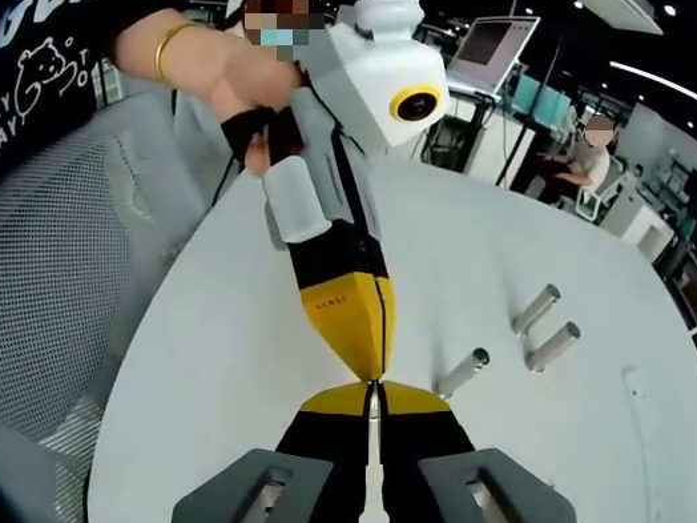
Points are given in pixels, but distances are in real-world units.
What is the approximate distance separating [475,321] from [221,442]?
252 mm

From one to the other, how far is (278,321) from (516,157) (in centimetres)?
219.9

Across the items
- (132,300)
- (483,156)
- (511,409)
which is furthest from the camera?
(483,156)

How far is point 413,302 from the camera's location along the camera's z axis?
10.53 inches

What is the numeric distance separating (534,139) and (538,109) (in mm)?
841

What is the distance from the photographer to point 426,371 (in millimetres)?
216

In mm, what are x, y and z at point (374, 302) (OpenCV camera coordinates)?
(10, 17, 114)

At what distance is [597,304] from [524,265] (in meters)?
0.166

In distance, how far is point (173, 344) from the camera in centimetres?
18.9

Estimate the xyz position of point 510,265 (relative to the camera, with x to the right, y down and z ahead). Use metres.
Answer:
(0.220, 0.006, 0.342)

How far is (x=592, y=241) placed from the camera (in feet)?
1.585

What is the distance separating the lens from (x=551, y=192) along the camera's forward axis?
73.79 inches

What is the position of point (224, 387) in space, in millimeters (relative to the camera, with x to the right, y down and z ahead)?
(-91, 91, 176)

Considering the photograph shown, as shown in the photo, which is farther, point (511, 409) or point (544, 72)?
point (544, 72)

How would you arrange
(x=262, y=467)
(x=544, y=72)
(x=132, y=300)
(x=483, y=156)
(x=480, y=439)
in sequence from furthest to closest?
(x=483, y=156) > (x=544, y=72) > (x=132, y=300) > (x=480, y=439) > (x=262, y=467)

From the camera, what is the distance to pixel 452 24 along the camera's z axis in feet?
11.275

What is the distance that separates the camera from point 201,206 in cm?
30.1

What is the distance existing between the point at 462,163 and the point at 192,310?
86.3cm

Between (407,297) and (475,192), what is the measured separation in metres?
0.325

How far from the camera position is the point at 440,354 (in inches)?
9.05

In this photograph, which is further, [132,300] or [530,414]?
[132,300]

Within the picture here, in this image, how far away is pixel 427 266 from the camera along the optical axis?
0.310 metres

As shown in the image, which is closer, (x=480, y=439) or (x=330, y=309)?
(x=330, y=309)
